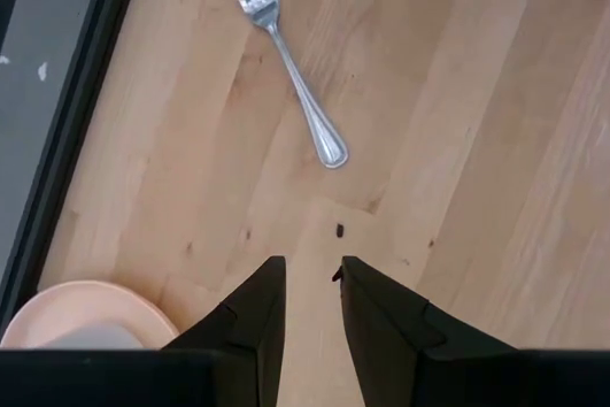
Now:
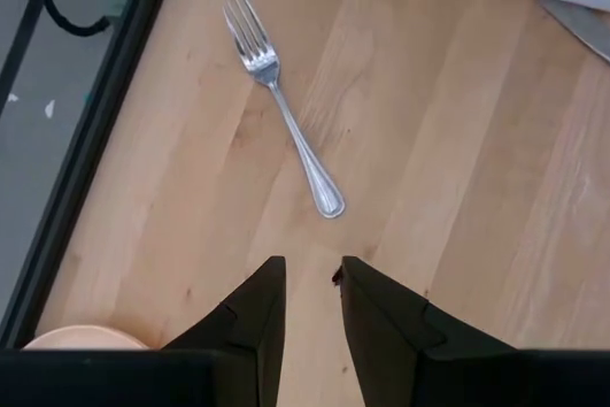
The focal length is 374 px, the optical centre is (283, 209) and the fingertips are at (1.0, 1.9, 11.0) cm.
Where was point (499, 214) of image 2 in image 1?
[510, 160]
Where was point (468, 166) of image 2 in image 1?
[479, 110]
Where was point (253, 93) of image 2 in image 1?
[251, 37]
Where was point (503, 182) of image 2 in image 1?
[515, 127]
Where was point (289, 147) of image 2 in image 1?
[291, 94]
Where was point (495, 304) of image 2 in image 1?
[503, 252]
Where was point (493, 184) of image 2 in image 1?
[504, 129]
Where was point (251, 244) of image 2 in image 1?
[251, 198]
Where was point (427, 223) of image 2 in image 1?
[434, 172]
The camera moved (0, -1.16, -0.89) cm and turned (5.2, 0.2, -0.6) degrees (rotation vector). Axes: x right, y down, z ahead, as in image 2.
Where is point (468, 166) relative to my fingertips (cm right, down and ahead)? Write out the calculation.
Match in image 1: (479, 110)
Lens distortion: small
Without the rotation = (479, 110) rotated by (-5.2, -0.2, 0.6) degrees = (474, 148)
Parallax in y = 148 − 166 = -18 px
Pixels from centre = 148 − 209 = -61 px
Depth = (focal length × move down − pixels from centre × move ahead) ÷ parallax = (374 × (-1.16) − (-61) × (-0.89)) ÷ (-18) = (-433.84 − 54.29) ÷ (-18) = -488.13 ÷ (-18) = 27.1 cm
Right of the camera = (x − centre x) × depth ÷ focal length = (468 − 283) × 27.1 ÷ 374 = 13.4 cm
Down from the camera = (y − centre y) × depth ÷ focal length = (166 − 209) × 27.1 ÷ 374 = -3.1 cm
Offset = (right, down, depth) − fingertips = (13.4, -3.1, 27.1) − (1.0, 1.9, 11.0) = (12.4, -5.0, 16.1) cm
If I closed now, would that point be between the fingertips? no
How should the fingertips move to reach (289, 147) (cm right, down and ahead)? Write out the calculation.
Match in image 1: (291, 94)
Lens distortion: small
Without the rotation = (291, 94) rotated by (-5.2, -0.2, 0.6) degrees = (291, 130)
Parallax in y = 130 − 147 = -17 px
Pixels from centre = 130 − 209 = -79 px
Depth = (focal length × move down − pixels from centre × move ahead) ÷ parallax = (374 × (-1.16) − (-79) × (-0.89)) ÷ (-17) = (-433.84 − 70.31) ÷ (-17) = -504.15 ÷ (-17) = 29.7 cm
Right of the camera = (x − centre x) × depth ÷ focal length = (289 − 283) × 29.7 ÷ 374 = 0.5 cm
Down from the camera = (y − centre y) × depth ÷ focal length = (147 − 209) × 29.7 ÷ 374 = -4.9 cm
Offset = (right, down, depth) − fingertips = (0.5, -4.9, 29.7) − (1.0, 1.9, 11.0) = (-0.5, -6.8, 18.7) cm
If I closed now, would that point be between the fingertips? no
